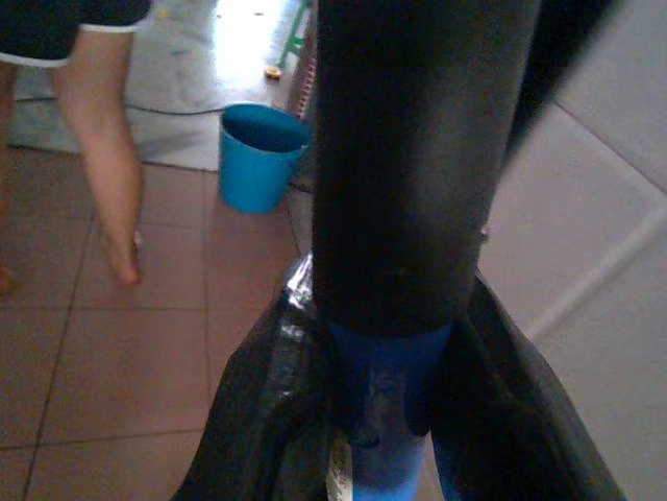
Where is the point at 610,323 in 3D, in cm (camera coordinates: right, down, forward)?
(24.8, 6.9, 37.8)

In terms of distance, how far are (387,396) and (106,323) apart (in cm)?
94.1

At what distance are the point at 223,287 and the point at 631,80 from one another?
0.86 meters

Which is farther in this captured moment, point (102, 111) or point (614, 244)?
point (102, 111)

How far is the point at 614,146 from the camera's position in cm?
37.9

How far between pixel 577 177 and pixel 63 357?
900 mm

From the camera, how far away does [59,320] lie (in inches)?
33.21

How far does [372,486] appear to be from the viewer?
0.08 meters

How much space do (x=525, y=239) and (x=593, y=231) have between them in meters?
0.08

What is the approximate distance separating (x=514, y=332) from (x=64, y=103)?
0.87m

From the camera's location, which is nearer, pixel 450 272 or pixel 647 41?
pixel 450 272

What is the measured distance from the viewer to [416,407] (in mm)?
70

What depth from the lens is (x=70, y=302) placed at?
873 millimetres

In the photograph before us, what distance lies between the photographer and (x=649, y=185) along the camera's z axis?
35.1cm

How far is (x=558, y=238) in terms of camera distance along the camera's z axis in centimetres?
42.9

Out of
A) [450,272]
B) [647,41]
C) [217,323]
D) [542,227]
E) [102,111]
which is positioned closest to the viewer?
[450,272]

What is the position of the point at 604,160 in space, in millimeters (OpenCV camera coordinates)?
(249, -79, 387)

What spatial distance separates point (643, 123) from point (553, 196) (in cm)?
10.1

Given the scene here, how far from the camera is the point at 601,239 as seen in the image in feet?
1.27

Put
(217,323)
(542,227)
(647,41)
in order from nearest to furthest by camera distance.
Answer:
(647,41) → (542,227) → (217,323)

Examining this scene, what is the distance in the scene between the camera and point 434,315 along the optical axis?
0.06 m

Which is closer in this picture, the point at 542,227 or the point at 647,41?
the point at 647,41

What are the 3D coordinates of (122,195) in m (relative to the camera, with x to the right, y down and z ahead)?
(-0.424, -0.101, 0.840)
